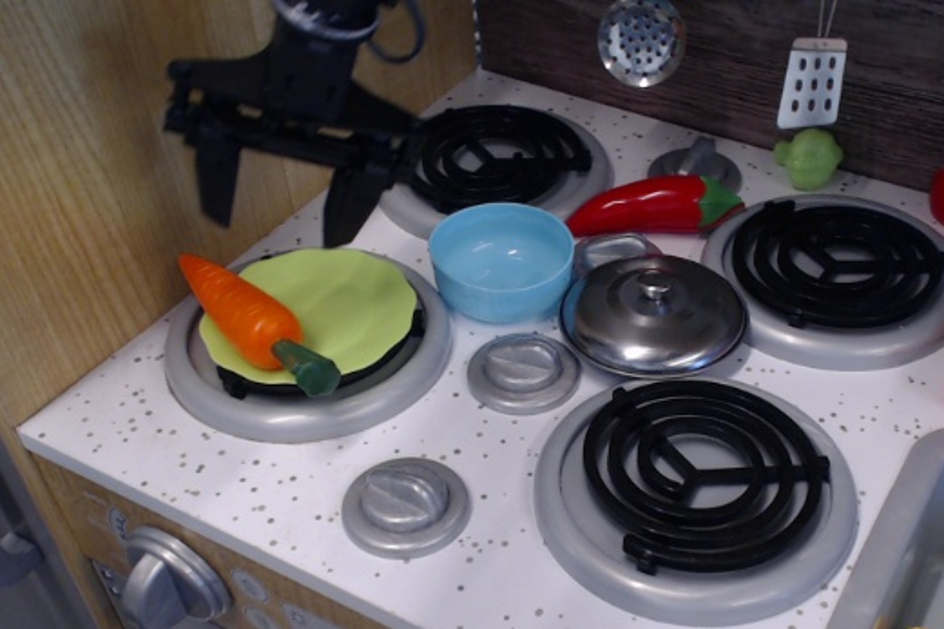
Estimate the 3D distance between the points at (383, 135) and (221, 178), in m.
0.068
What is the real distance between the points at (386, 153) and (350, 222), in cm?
3.7
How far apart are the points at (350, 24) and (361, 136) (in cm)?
7.0
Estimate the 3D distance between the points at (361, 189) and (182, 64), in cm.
8.3
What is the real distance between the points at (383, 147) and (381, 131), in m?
0.011
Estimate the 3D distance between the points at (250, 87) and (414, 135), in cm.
6.6
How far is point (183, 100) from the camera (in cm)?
43.1
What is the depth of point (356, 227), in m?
0.482
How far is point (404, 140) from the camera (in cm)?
46.1
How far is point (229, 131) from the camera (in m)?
0.440
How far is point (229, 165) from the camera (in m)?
0.445
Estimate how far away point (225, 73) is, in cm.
43.2
